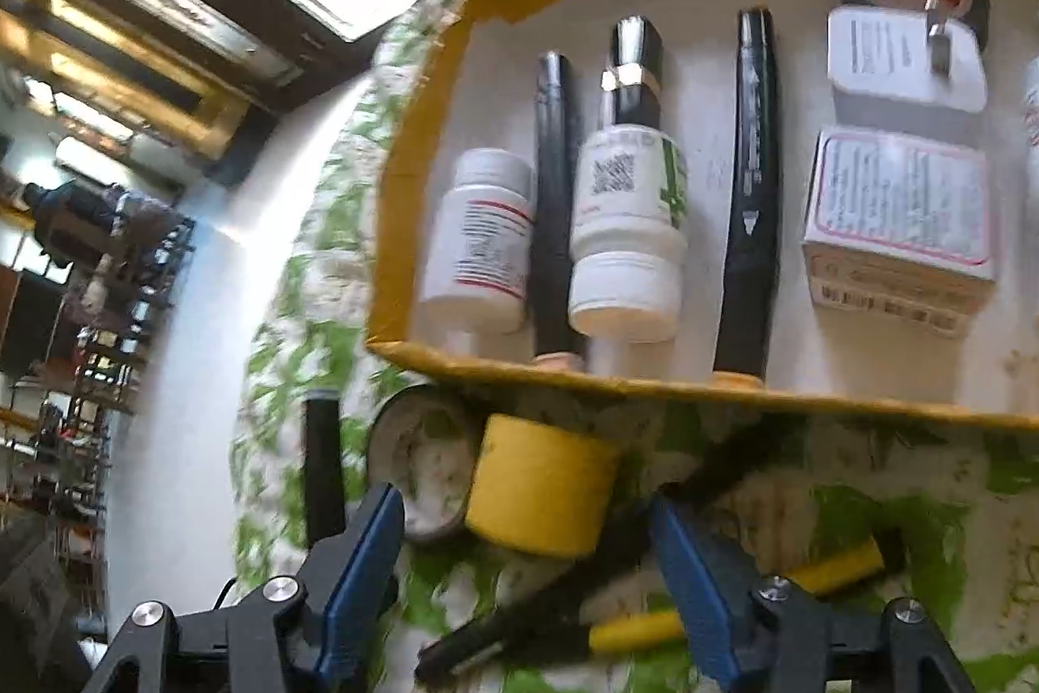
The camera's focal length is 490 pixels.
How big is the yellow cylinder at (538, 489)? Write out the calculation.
Real size ≈ 3.7 cm
Edges: (475, 473), (607, 507)
Size in the image = √((607 − 475)² + (507 − 473)²) = 136 px
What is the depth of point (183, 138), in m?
2.026
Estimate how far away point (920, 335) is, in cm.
9.3
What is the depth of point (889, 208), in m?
0.076
